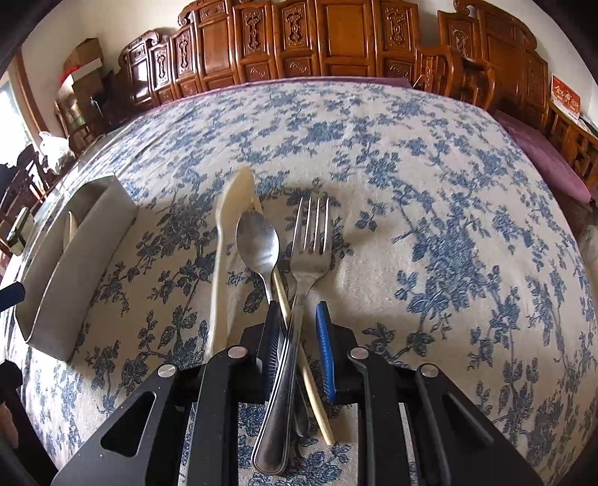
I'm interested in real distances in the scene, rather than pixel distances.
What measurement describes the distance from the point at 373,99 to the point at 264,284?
1.238ft

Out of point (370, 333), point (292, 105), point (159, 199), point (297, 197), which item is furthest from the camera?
point (292, 105)

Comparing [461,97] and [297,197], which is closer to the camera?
[297,197]

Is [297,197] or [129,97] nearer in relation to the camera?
[297,197]

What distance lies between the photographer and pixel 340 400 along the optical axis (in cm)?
6.6

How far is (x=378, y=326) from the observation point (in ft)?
0.401

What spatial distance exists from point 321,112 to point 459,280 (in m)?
0.296

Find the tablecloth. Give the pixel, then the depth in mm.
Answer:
[430, 187], 183 mm

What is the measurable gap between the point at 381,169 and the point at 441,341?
16.2 centimetres

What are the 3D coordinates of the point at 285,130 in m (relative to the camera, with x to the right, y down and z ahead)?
(-0.016, -0.159, 0.271)

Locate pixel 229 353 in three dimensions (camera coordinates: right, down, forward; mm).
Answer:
(-25, 37, 77)

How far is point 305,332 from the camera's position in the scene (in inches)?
4.98

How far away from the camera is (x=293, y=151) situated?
236mm

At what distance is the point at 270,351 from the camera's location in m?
0.081

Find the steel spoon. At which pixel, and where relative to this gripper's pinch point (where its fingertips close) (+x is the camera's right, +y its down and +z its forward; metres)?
(258,243), offset (-0.027, -0.043, 0.020)

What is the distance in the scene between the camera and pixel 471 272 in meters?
0.130

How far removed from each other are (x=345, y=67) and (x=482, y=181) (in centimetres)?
99.4

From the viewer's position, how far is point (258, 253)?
0.147 metres

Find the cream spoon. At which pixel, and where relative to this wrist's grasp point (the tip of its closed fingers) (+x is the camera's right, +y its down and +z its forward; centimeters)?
[224, 258], offset (-5.3, -3.2, 3.0)

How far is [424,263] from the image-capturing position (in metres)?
0.140

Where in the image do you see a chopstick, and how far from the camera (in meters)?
(307,372), 0.110 meters
